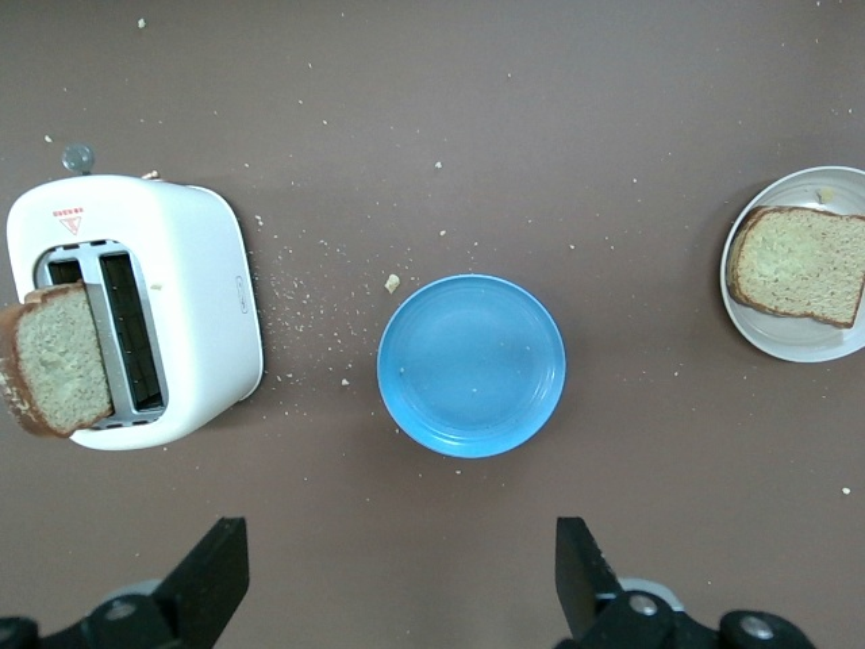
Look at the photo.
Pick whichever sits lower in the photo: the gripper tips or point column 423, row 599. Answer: In the photo, point column 423, row 599 appears lower than the gripper tips.
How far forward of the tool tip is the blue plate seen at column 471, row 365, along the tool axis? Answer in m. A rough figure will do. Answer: It's 0.40 m.
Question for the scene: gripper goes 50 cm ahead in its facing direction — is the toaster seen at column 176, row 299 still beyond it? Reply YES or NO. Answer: NO
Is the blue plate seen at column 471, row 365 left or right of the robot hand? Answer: right
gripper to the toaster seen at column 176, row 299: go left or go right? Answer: The toaster seen at column 176, row 299? left.
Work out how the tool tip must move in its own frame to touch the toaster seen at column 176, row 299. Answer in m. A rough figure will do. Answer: It's 0.20 m left, 0.06 m up and 0.25 m forward.
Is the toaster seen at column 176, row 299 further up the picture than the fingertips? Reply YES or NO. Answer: YES.
